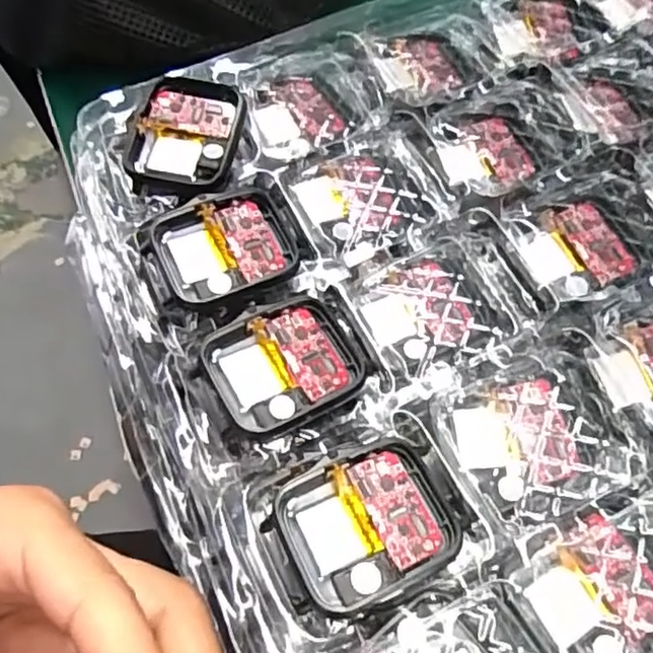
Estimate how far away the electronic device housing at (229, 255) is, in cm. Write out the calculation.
Endpoints: (153, 288), (296, 241)
Real span ≈ 4.9 cm
Apparent span = √((296 − 153)² + (288 − 241)²) = 151 px
Focal length ≈ 660 px
Depth = focal length × real span ÷ apparent span = 660 × 4.9 ÷ 151 = 21.4 cm
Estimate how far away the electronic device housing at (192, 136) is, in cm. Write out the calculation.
Endpoints: (128, 136), (240, 136)
Real span ≈ 4.0 cm
Apparent span = 240 − 128 = 112 px
Depth = focal length × real span ÷ apparent span = 660 × 4.0 ÷ 112 = 23.6 cm
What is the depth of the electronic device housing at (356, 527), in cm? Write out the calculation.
Endpoints: (293, 562), (435, 486)
Real span ≈ 4.3 cm
Apparent span = √((435 − 293)² + (562 − 486)²) = 161 px
Depth = focal length × real span ÷ apparent span = 660 × 4.3 ÷ 161 = 17.6 cm
